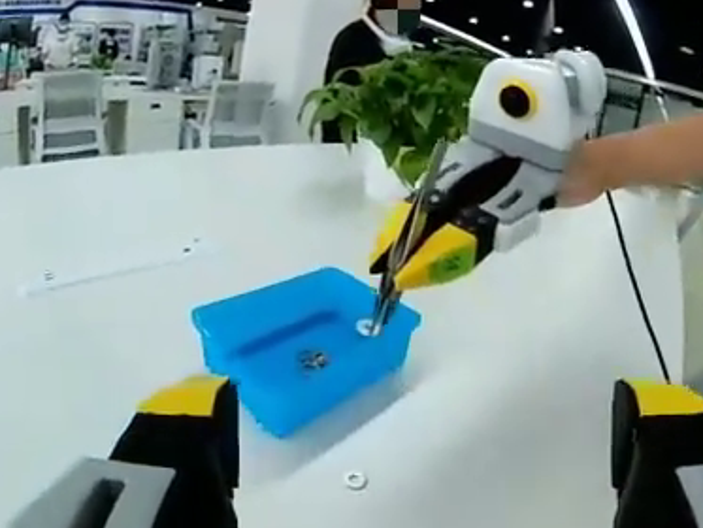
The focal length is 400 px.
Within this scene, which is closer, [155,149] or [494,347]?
[494,347]

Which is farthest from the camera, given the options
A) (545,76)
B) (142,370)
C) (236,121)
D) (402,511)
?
(236,121)

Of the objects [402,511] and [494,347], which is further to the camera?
[494,347]

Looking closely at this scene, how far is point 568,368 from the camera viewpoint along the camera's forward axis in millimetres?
367

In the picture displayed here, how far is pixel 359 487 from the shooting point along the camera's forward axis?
241 millimetres

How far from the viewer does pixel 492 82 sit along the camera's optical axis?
0.733ft

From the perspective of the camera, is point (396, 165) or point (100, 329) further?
point (396, 165)

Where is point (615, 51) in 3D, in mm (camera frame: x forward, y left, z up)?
(3991, -3557, 2854)

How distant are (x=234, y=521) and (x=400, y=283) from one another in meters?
0.149

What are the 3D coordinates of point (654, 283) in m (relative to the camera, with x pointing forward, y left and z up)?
(0.576, -0.546, -0.057)

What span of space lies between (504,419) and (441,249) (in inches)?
7.52

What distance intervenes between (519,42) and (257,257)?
17.515 ft

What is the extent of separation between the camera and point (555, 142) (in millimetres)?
215

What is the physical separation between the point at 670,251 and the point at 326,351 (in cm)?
88.2

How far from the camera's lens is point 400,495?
0.237 metres

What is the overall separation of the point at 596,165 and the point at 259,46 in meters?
3.788

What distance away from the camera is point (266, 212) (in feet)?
2.253

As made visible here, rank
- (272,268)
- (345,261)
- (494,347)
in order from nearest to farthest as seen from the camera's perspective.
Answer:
(494,347) → (272,268) → (345,261)

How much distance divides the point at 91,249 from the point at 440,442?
0.481m

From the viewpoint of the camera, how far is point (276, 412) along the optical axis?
0.253 meters

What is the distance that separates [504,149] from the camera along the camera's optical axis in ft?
0.819

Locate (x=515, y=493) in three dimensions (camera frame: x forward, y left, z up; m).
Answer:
(0.234, -0.106, -0.170)

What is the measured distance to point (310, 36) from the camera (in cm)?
293.2
